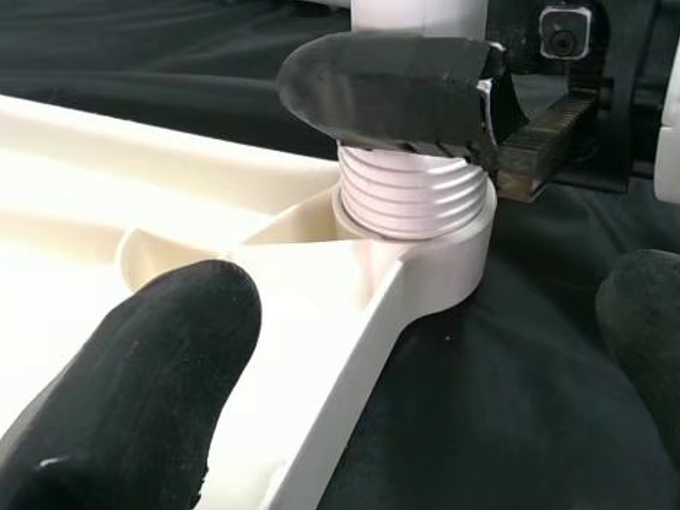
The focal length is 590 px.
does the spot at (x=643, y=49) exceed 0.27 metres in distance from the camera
No.

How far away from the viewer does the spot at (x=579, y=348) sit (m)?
Around 0.221 metres.

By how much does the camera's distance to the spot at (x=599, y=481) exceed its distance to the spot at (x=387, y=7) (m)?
Around 0.034 metres.

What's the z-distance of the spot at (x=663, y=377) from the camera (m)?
Around 0.078 metres.

